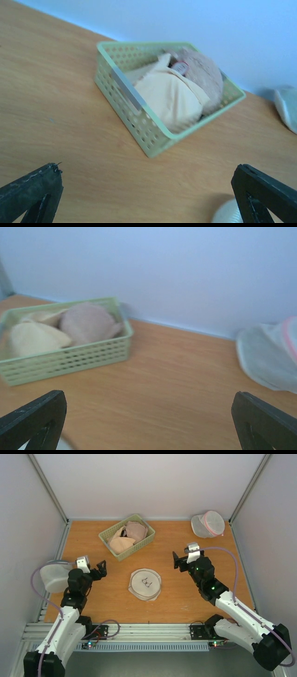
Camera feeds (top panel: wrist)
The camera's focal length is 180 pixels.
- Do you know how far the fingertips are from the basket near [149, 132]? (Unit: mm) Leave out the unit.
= 180
